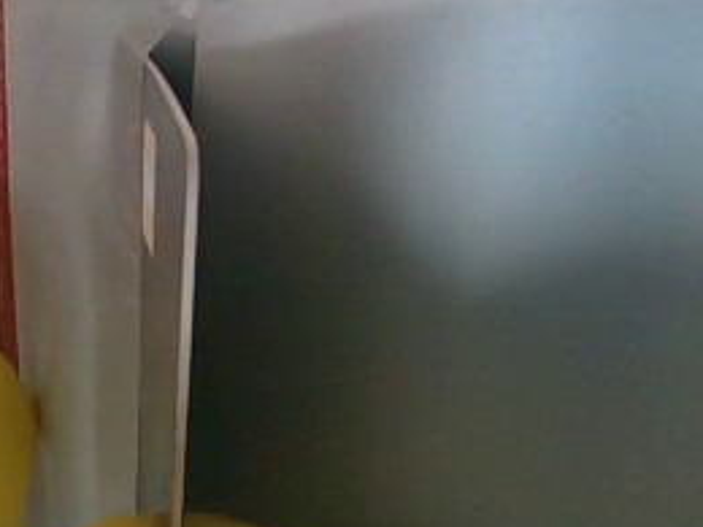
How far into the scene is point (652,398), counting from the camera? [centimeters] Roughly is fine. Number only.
7

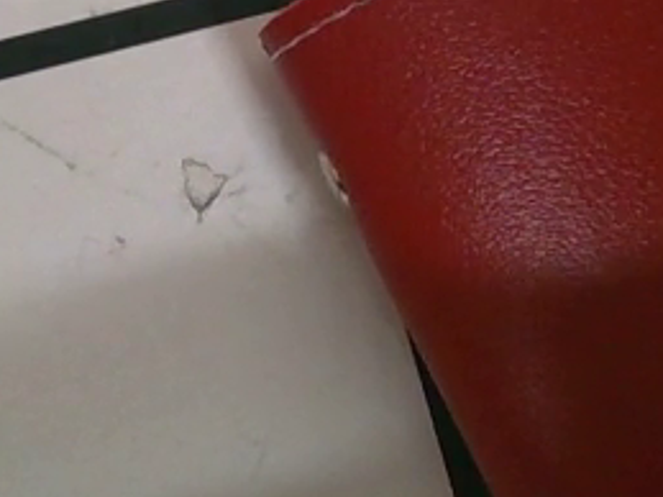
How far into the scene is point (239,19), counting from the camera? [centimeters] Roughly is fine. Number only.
10

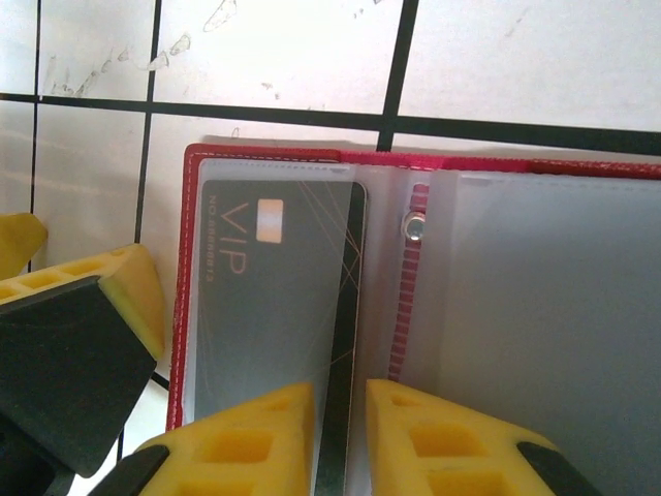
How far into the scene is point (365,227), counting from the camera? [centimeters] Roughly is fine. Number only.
10

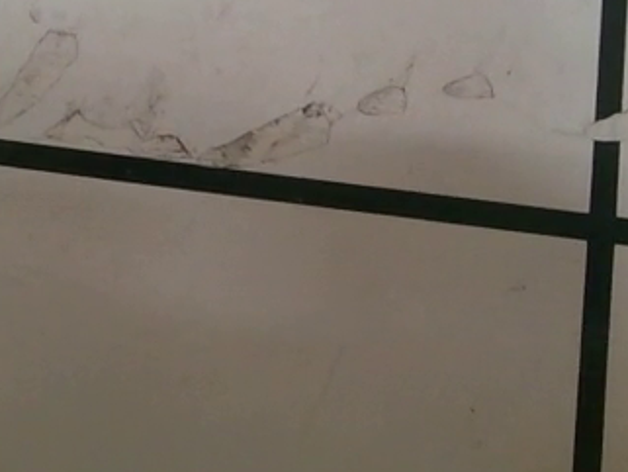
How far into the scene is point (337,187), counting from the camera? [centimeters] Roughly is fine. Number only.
11

